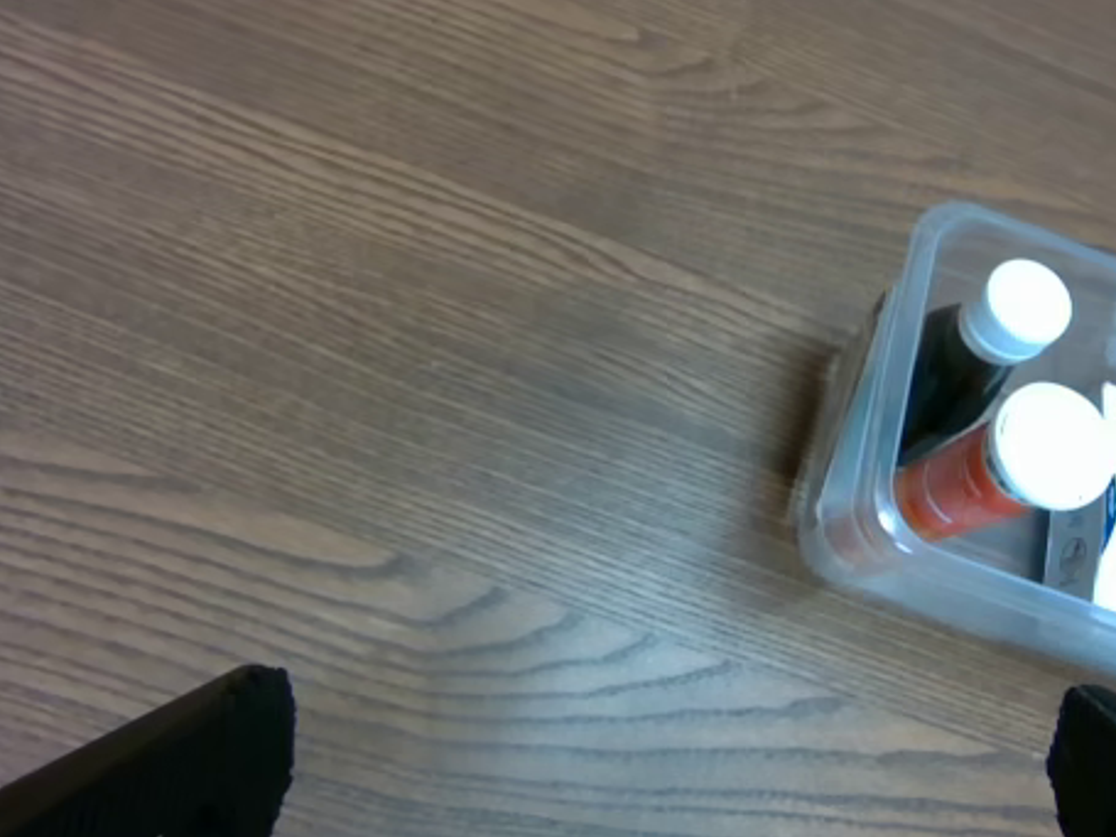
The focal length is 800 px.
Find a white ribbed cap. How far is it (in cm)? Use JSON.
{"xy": [1014, 320], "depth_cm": 24.9}
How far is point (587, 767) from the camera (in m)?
0.29
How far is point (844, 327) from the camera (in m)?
0.37
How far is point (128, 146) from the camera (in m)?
0.33
